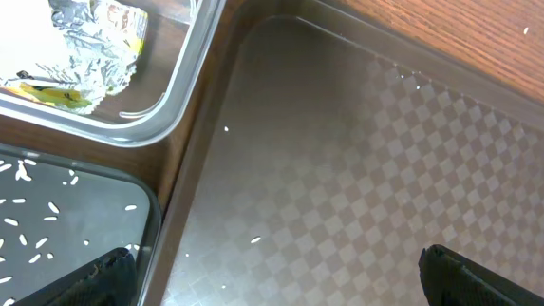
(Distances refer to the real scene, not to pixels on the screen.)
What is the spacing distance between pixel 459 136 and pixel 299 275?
179mm

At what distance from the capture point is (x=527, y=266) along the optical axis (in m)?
0.280

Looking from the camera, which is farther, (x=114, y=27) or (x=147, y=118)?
(x=147, y=118)

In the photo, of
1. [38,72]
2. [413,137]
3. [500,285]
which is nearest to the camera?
[500,285]

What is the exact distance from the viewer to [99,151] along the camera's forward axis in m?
0.187

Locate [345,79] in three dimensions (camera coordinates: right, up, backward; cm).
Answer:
(5.5, 5.5, -23.2)

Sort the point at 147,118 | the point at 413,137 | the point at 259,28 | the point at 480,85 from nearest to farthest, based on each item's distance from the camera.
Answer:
the point at 147,118
the point at 259,28
the point at 413,137
the point at 480,85

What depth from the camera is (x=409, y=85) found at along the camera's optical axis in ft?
0.812

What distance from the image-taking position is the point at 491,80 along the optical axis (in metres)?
0.274

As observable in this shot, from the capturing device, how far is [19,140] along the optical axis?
0.177 meters

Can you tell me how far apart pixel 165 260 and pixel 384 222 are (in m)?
0.162

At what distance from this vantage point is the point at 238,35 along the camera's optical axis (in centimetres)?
20.8

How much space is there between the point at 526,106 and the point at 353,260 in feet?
0.732

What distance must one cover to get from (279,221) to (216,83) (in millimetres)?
103

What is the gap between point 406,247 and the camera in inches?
9.58

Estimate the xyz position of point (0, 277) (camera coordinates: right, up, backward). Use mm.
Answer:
(-152, -69, -172)

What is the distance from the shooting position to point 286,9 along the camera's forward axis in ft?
0.713

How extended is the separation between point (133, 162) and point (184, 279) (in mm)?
81

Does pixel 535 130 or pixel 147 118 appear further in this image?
pixel 535 130

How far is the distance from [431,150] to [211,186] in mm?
180

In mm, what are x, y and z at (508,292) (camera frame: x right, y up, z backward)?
(50, -29, -63)

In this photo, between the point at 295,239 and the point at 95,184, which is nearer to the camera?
the point at 95,184

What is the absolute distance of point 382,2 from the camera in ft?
0.805
